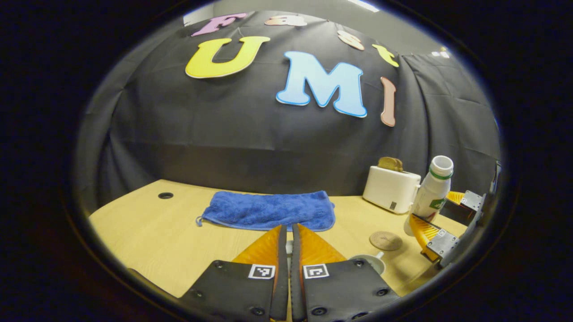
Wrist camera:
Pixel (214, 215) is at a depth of 30 centimeters.
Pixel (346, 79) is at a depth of 51 centimeters.
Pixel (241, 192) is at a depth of 54 centimeters.
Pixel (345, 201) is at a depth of 56 centimeters.
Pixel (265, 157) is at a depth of 53 centimeters.
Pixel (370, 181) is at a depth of 57 centimeters.
